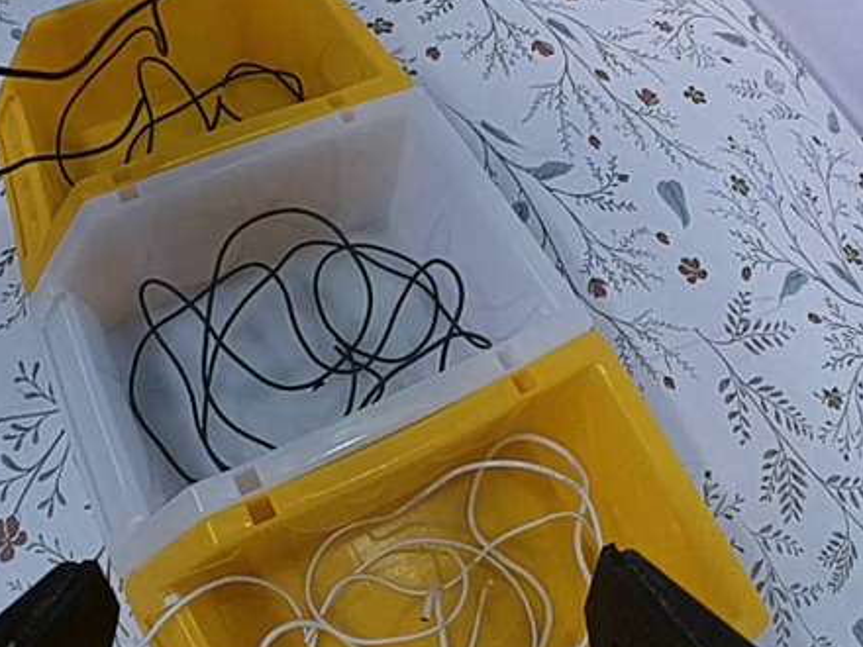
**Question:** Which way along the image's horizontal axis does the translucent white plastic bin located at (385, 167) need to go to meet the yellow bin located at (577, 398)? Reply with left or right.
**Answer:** Right

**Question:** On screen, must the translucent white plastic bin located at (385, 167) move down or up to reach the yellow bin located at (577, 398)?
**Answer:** Down

